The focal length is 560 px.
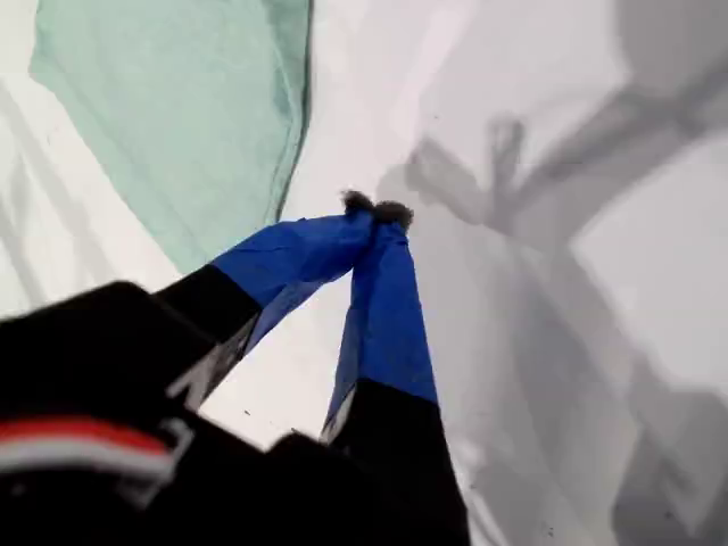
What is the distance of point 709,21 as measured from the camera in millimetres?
113

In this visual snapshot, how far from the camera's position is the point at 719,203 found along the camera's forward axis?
123 millimetres

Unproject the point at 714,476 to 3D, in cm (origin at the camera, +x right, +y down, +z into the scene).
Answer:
(8.7, 5.0, 13.7)

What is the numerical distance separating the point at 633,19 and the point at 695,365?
8.1cm

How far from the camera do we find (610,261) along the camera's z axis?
0.467 ft

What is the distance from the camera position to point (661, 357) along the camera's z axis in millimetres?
139

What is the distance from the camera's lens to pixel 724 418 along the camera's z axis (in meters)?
0.13

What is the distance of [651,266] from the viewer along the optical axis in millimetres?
137

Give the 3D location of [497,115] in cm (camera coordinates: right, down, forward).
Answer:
(3.7, -4.2, 14.9)

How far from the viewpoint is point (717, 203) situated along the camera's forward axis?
4.86 inches

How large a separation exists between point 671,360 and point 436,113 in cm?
9.0

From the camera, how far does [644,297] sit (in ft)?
0.46

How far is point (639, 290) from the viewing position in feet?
0.46

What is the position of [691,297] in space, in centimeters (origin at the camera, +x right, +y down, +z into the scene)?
(7.8, 0.6, 13.3)
